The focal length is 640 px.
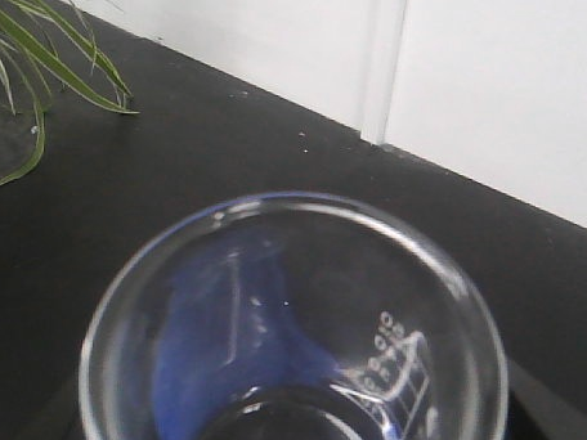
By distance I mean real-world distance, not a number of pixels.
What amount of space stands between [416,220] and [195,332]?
1.819ft

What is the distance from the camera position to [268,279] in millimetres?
117

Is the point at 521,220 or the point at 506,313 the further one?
the point at 521,220

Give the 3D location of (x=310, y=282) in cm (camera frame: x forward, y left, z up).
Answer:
(11.7, -0.3, -1.2)

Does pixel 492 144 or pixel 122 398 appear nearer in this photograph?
pixel 122 398

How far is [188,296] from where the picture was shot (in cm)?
11.0

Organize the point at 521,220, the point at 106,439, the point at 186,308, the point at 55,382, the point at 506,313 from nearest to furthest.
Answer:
1. the point at 106,439
2. the point at 186,308
3. the point at 55,382
4. the point at 506,313
5. the point at 521,220

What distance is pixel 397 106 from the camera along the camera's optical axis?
2.438ft

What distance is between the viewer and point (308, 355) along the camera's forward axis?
12.1cm

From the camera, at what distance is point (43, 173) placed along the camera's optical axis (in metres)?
0.675

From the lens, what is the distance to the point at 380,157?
0.744 metres

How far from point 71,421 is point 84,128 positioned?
2.348ft

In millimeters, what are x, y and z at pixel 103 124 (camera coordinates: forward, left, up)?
(771, 231, 117)

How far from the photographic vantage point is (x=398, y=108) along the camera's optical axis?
74.3 centimetres

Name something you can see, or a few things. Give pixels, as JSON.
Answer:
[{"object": "beaker", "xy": [288, 367]}]

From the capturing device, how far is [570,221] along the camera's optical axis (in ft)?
2.156

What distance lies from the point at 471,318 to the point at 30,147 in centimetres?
70.3

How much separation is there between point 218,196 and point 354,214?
0.561 meters
